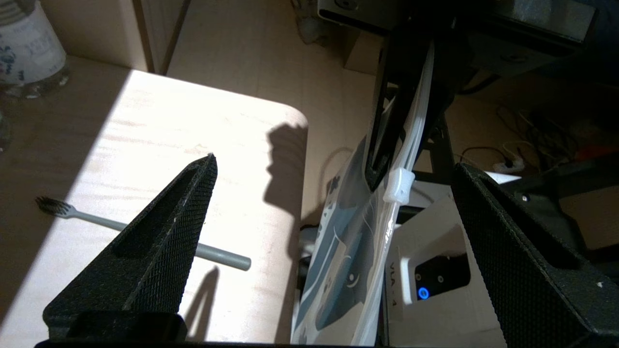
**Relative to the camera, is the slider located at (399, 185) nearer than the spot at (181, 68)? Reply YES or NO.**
YES.

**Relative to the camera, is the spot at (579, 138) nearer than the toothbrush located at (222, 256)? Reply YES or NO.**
NO.

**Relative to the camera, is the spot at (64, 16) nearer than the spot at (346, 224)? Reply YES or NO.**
NO.

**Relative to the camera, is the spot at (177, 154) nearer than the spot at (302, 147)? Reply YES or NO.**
YES.

